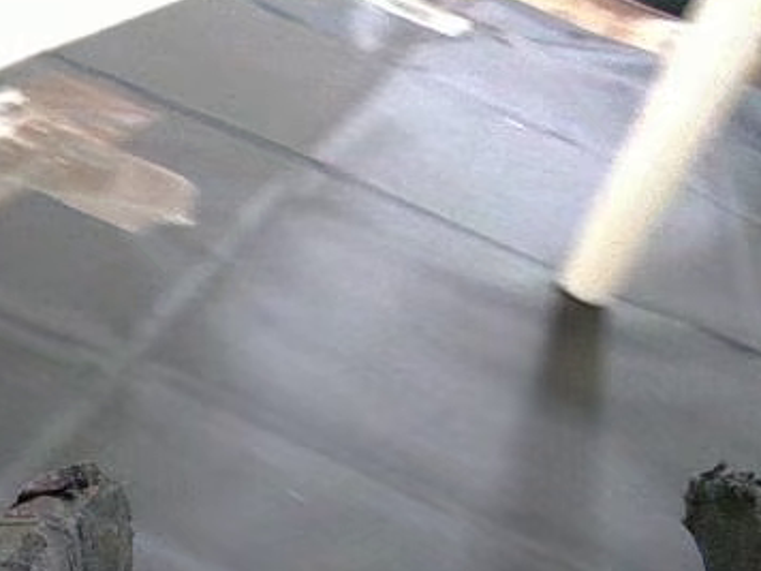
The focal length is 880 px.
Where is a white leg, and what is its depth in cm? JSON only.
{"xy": [730, 37], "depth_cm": 31.0}
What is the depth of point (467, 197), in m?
0.45
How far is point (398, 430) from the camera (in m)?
0.29
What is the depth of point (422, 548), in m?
0.25
